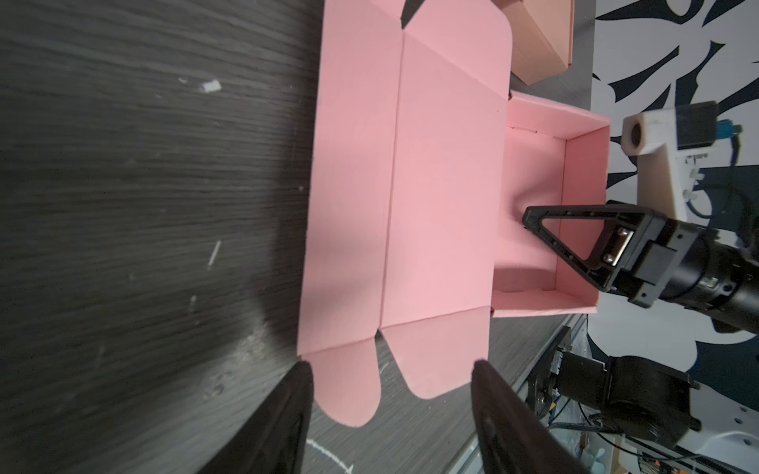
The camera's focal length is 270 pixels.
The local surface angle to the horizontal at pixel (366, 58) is 11°.
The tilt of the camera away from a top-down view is 43°.
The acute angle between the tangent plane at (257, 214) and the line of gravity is 90°.
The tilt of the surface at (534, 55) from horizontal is 84°.
